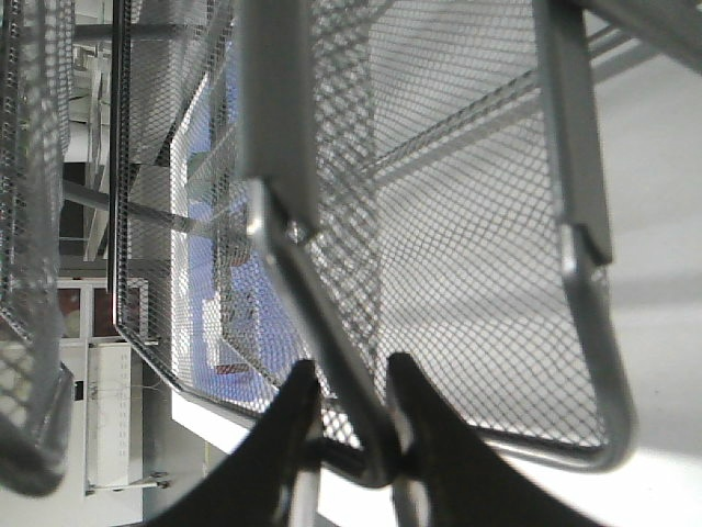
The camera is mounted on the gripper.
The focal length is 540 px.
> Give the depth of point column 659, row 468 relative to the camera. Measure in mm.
162 mm
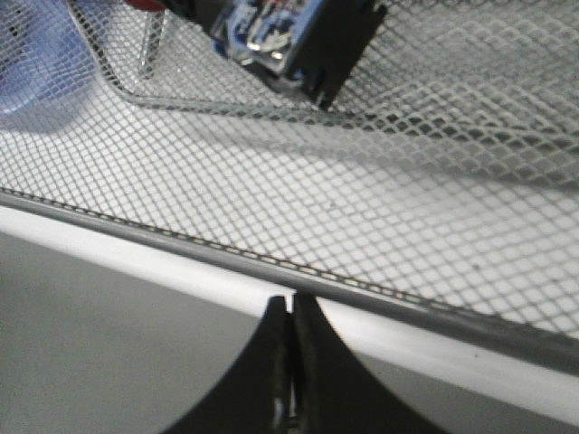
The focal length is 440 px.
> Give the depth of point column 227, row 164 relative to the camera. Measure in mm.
261 mm
